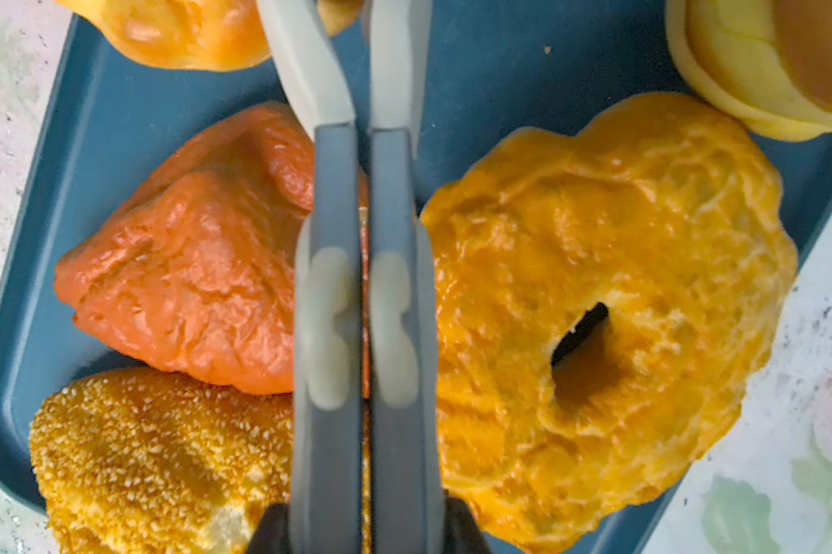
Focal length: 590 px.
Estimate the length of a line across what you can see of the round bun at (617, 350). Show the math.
Real size ≈ 12.1 cm
Endpoints: (599, 115), (629, 503)
Apparent size = sqrt((629 - 599)^2 + (503 - 115)^2) = 389 px
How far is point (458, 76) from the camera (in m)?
0.21
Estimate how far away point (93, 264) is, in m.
0.20
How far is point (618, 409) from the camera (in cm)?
17.9
